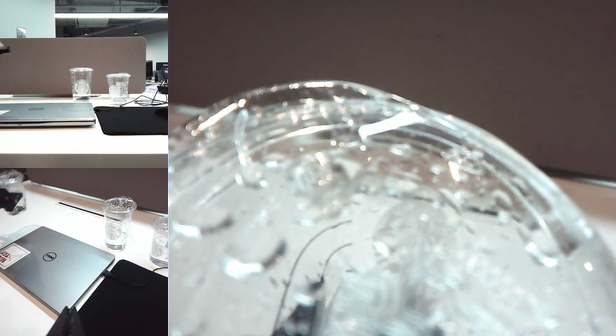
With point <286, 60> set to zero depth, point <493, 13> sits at -8.2 cm.
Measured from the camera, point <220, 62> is 51.4 cm away.
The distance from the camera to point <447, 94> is 47.9 cm.
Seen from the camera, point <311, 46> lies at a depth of 47.4 cm.
